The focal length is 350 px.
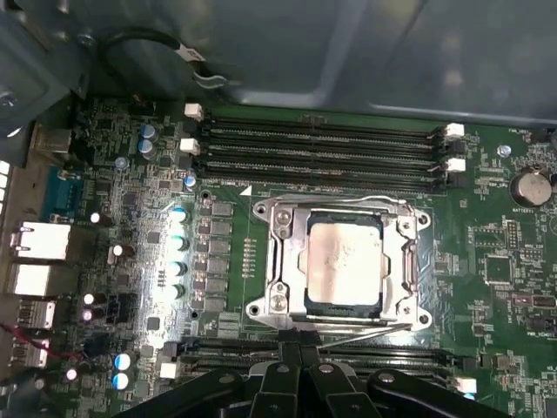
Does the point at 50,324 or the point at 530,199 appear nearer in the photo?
the point at 50,324

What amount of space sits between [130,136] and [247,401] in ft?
0.537

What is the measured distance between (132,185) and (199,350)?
10.0 centimetres

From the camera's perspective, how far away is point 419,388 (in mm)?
102

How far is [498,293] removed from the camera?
198 millimetres

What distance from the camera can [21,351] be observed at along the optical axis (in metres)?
0.167

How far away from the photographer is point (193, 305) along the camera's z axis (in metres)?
0.189

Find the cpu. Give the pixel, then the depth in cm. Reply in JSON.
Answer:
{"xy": [344, 263], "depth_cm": 18.9}

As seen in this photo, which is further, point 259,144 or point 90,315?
point 259,144

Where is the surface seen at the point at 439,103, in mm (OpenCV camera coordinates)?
(93, -64, 198)

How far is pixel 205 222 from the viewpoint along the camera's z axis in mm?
197

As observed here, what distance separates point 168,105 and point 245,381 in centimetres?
16.5

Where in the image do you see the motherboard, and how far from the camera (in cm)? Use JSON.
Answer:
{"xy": [487, 262], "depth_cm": 20.1}

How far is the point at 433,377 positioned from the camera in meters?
0.183

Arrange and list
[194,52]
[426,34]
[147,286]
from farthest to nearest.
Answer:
[147,286]
[194,52]
[426,34]

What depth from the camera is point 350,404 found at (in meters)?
0.091

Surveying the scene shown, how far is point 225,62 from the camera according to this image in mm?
177

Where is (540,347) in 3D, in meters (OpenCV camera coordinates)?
(0.150, 0.076, 0.195)

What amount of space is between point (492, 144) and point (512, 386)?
0.141 meters
